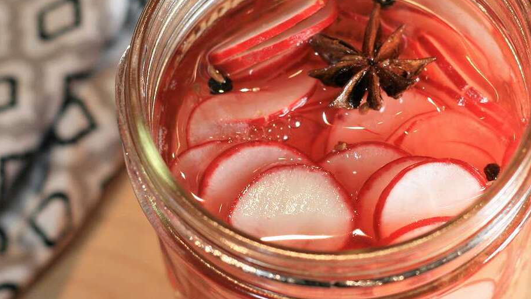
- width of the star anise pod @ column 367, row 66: 0.027 m
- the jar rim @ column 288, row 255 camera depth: 0.257 m
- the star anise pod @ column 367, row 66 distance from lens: 0.308 m
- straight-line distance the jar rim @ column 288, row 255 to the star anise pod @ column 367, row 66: 0.063 m
